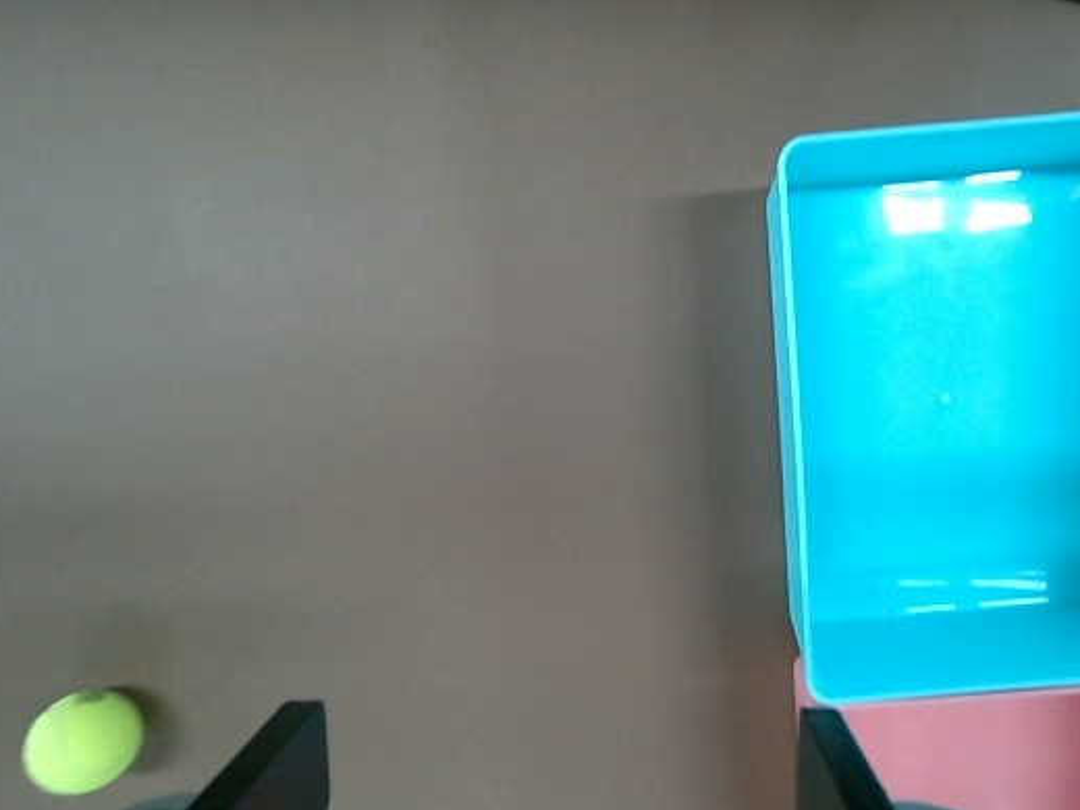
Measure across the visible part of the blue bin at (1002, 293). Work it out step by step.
Actual size ≈ 31.9 cm
Edge pixels: (998, 122), (1029, 686)
Size in the image = √((1029 − 998)² + (686 − 122)²) = 565 px
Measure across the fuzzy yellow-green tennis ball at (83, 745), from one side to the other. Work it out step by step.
Actual size ≈ 6.5 cm
Edge pixels: (83, 692), (83, 792)
Size in the image = 792 − 692 = 100 px
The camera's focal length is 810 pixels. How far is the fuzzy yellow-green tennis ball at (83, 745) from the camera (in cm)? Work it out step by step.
Distance = focal length × actual size / size in the image = 810 × 6.5 / 100 = 52.6 cm
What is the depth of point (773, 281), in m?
0.53
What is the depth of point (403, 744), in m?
0.58
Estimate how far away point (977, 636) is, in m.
0.52
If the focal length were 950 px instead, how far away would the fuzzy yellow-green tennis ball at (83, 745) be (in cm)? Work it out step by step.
Distance = focal length × actual size / size in the image = 950 × 6.5 / 100 = 61.8 cm
